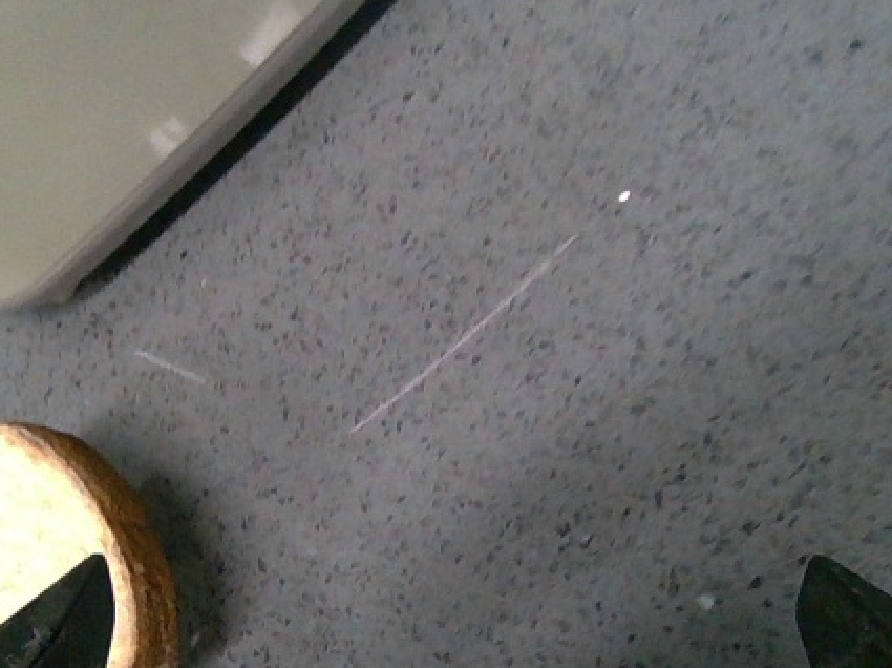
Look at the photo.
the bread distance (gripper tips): 14 centimeters
